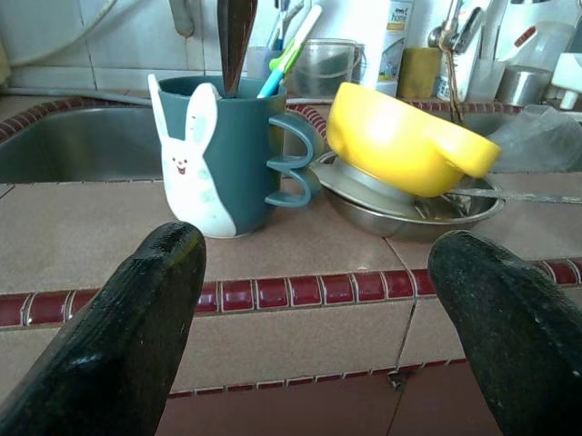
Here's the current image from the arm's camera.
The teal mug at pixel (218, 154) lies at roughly 8.1in from the camera.
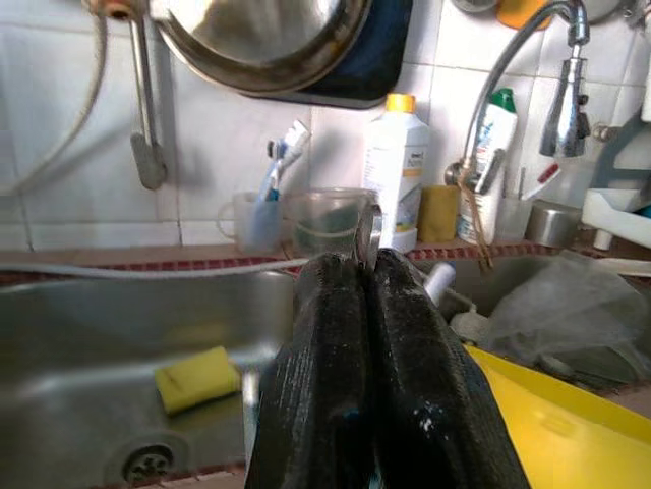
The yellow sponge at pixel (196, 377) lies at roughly 20.7in from the camera.
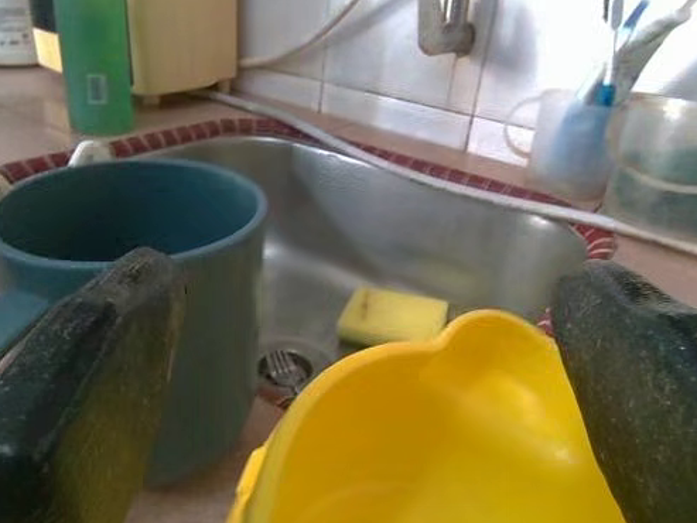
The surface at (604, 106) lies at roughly 17.9in from the camera.
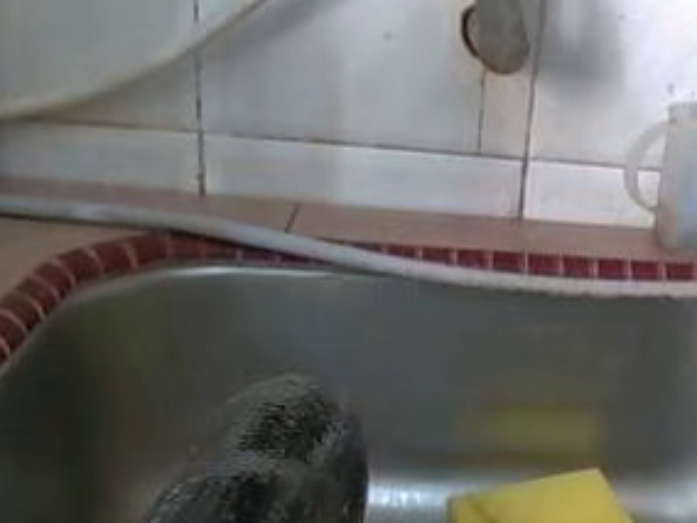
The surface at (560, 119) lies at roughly 23.1in from the camera.
